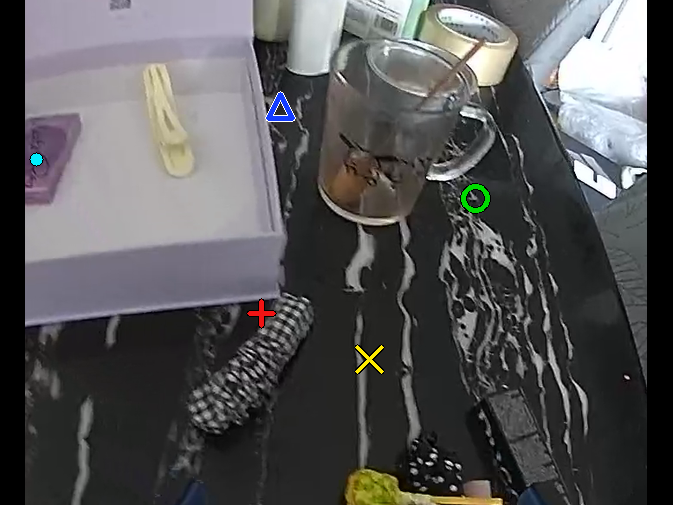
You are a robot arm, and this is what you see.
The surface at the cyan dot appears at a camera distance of 35.5 cm.
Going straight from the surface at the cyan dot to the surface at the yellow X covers 28.7 cm.
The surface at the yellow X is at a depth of 31.2 cm.
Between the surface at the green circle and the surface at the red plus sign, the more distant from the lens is the surface at the green circle.
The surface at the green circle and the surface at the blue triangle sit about 18.6 cm from each other.
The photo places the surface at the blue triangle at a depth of 45.8 cm.
